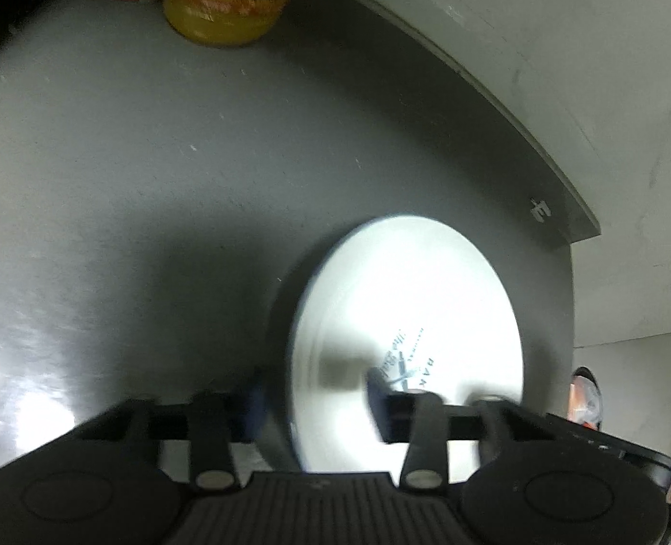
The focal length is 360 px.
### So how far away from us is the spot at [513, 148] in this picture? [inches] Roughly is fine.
11 in

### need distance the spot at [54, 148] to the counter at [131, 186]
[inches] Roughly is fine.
2 in

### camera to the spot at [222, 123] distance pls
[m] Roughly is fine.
0.17 m

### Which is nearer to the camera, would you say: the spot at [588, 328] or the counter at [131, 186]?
the counter at [131, 186]

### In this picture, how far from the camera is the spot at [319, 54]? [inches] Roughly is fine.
9 in

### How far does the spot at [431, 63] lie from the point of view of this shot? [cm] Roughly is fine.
23 cm

